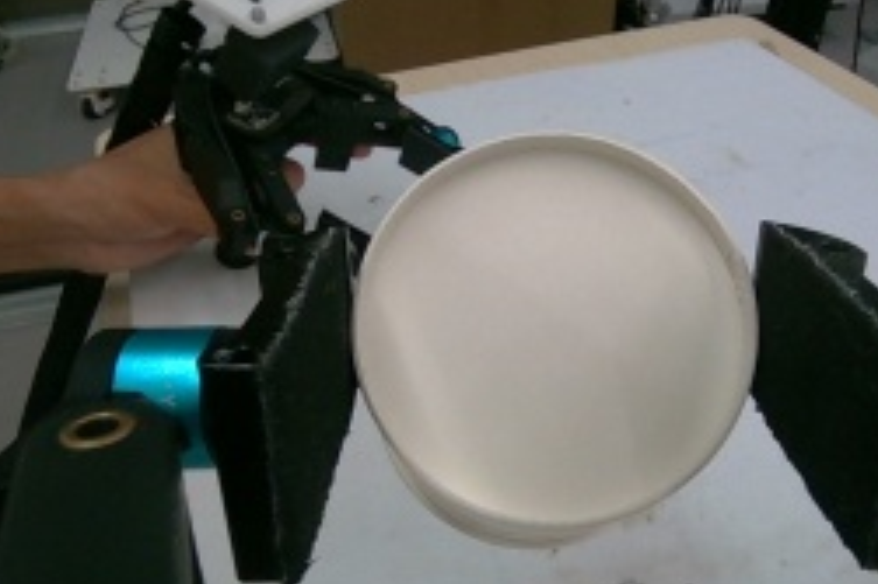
In reality, the paper cup at pixel (557, 302) is 0.054 metres wide.
